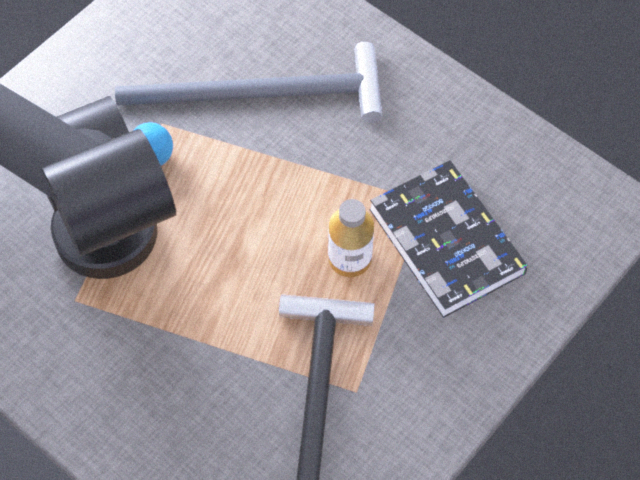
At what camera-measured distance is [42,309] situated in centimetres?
149.5

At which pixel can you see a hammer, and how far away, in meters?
[320, 366], 1.432 meters

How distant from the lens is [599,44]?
107.80 inches

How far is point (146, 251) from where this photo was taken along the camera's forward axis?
151.1 centimetres

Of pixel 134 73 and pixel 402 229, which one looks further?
pixel 134 73

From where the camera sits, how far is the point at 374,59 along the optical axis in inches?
64.81

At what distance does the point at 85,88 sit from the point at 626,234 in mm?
717

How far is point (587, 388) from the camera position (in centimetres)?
235.2

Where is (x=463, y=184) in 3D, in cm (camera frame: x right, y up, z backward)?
(17.7, 6.8, -155.1)

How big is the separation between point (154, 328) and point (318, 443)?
246mm

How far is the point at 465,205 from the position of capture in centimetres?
153.7

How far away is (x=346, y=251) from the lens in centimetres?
145.9

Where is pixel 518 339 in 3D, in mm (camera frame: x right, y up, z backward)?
(233, -117, -1477)

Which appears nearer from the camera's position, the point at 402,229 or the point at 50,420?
the point at 50,420

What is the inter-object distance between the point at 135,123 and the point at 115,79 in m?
0.076

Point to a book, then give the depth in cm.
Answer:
(447, 238), 151.4 cm

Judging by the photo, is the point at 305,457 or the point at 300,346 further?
the point at 300,346

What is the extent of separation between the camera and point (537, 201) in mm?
1567

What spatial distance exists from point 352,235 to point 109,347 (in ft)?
1.029
